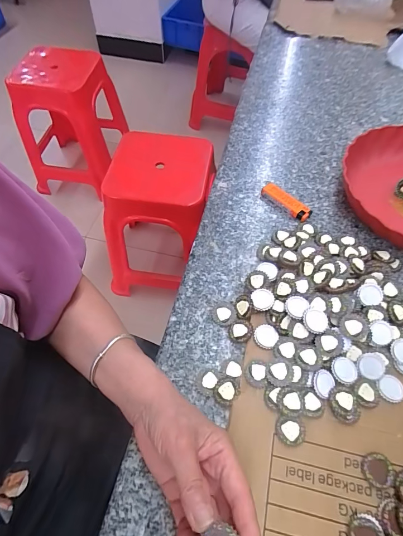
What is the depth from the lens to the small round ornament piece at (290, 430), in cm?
31.0
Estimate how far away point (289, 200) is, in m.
0.465
